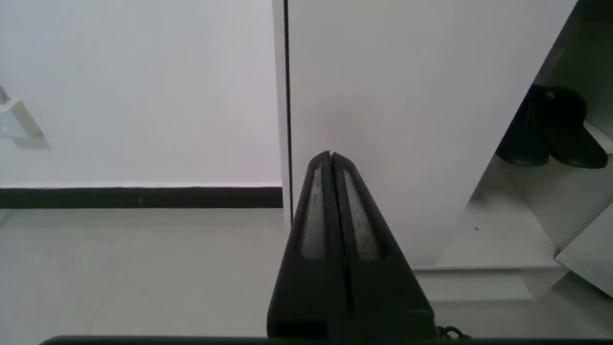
[INFO] pixel 246,149 distance from viewpoint: 776 millimeters
[INFO] d(pixel 247,173, pixel 26,68): 508 millimeters
[INFO] further back: pixel 260,170 or pixel 312,48: pixel 260,170
[INFO] pixel 247,173 depth: 828 millimeters
